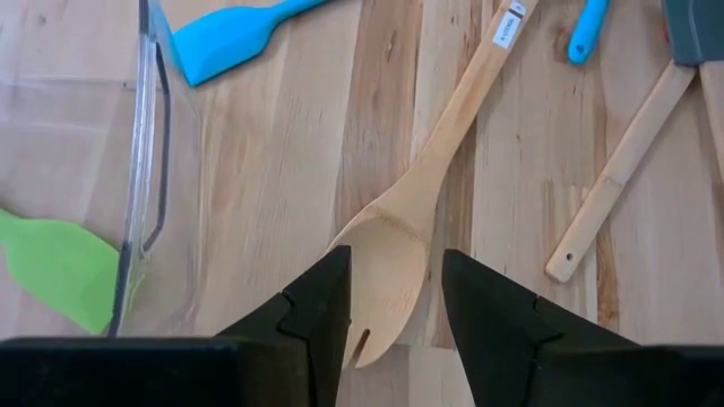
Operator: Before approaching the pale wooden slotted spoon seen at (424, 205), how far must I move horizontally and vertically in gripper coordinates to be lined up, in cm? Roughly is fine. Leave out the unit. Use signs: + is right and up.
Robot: 3, -2
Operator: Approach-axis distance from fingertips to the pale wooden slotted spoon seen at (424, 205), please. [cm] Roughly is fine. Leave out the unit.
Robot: 12
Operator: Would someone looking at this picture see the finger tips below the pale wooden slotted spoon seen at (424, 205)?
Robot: yes
